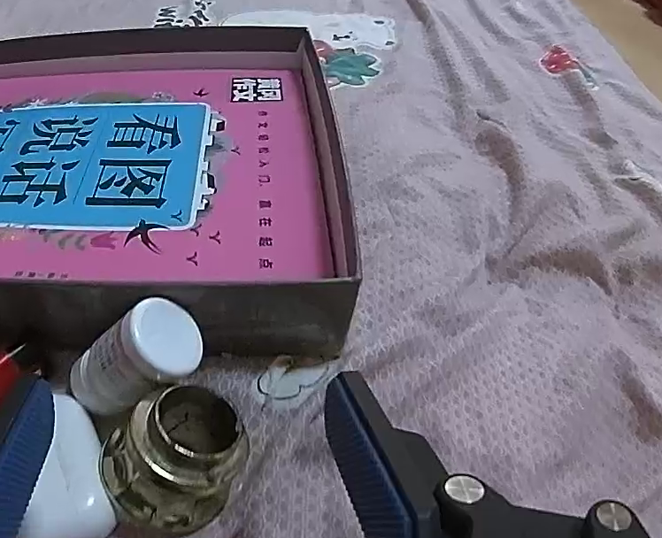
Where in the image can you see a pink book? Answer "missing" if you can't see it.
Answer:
(x=109, y=233)
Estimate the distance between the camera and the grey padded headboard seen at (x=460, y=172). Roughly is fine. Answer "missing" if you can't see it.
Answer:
missing
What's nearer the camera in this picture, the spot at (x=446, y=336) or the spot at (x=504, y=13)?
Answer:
The spot at (x=446, y=336)
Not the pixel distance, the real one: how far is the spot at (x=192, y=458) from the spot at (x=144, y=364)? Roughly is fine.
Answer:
Roughly 3 cm
